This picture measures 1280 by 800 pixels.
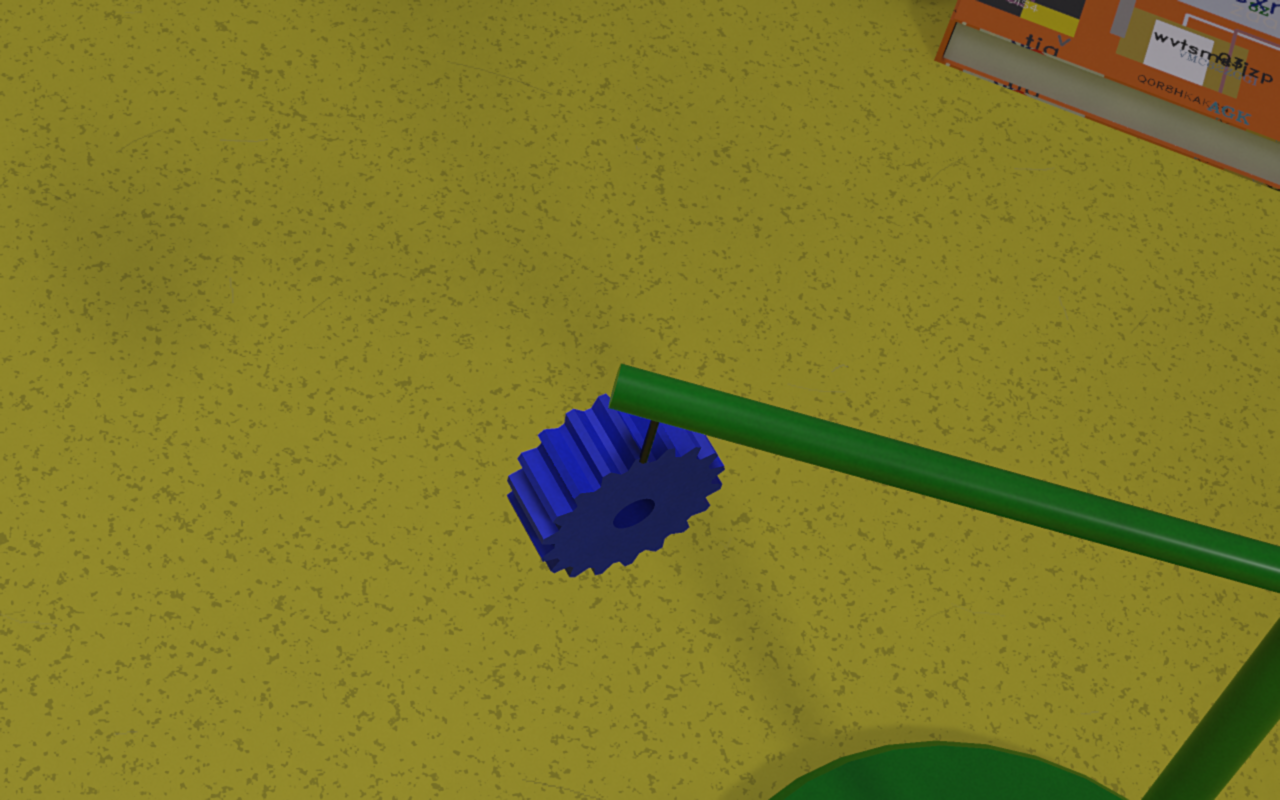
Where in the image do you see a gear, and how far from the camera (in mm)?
(609, 489), 383 mm

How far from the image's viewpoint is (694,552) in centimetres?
60.2

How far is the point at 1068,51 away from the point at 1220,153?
2.35 inches

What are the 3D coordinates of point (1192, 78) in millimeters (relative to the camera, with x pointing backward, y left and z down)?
(-727, -177, -103)

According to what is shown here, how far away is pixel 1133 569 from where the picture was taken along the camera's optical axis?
62.6 centimetres

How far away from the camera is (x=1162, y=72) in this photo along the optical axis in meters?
0.726

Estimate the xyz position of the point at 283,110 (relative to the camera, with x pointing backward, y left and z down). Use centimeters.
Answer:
(-67.2, 10.6, -8.6)

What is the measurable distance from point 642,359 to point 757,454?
4.3 centimetres

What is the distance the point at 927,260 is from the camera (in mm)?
684

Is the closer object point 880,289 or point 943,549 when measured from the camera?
point 943,549

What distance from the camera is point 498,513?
59.8cm

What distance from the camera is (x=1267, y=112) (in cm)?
72.4

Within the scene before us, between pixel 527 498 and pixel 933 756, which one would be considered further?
pixel 933 756

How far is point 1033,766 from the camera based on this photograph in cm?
56.4

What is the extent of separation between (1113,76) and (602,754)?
0.296 meters

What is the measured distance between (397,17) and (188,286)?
12.8 cm

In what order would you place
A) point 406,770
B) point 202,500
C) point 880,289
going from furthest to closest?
1. point 880,289
2. point 202,500
3. point 406,770

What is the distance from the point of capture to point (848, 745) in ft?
1.886
